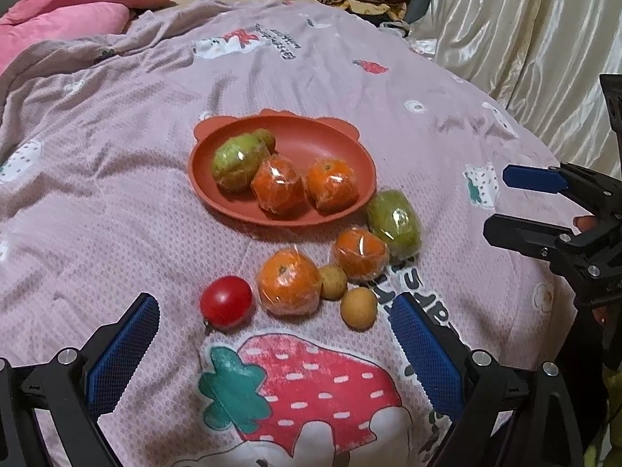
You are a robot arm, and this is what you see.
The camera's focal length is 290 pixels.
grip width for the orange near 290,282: 4 cm
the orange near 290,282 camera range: 16 cm
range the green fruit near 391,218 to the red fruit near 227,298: 12 cm
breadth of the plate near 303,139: 15 cm
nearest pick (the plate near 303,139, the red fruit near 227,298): the red fruit
